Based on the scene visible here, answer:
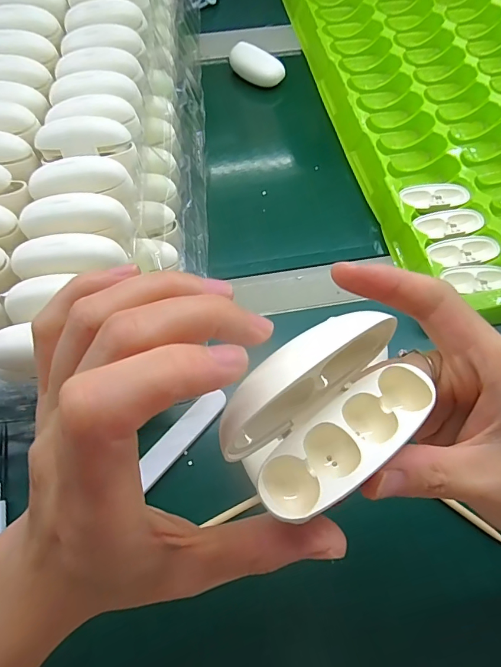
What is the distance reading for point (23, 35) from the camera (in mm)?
332

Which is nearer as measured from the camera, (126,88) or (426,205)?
(126,88)

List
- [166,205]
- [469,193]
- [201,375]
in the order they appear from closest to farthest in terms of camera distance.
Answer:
[201,375] < [166,205] < [469,193]

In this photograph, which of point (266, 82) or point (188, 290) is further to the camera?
point (266, 82)

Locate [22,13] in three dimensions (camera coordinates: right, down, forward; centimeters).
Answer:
(-19.5, -27.4, 35.0)

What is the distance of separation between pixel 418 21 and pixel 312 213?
1.038 ft

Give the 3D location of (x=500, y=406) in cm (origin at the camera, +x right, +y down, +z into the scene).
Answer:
(8.6, 2.5, 14.1)

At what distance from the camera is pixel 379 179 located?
15.27 inches

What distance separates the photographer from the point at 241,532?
4.87 inches

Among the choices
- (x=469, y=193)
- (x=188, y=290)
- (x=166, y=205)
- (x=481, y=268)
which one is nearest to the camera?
(x=188, y=290)

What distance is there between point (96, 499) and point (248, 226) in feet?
1.093

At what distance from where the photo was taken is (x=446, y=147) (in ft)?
1.316

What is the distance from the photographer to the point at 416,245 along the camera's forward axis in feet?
1.155

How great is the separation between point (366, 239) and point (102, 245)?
0.807 ft

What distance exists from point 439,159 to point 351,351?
348 mm

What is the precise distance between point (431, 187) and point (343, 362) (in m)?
0.323

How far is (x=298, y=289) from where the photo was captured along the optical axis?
365 millimetres

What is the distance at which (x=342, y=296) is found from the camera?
0.360 meters

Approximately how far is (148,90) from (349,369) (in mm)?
327

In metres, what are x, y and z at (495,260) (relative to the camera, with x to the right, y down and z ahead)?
(0.211, -0.063, 0.352)

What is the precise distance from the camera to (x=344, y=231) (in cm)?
39.3

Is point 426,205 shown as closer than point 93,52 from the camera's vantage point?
No

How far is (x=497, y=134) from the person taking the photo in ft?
1.406
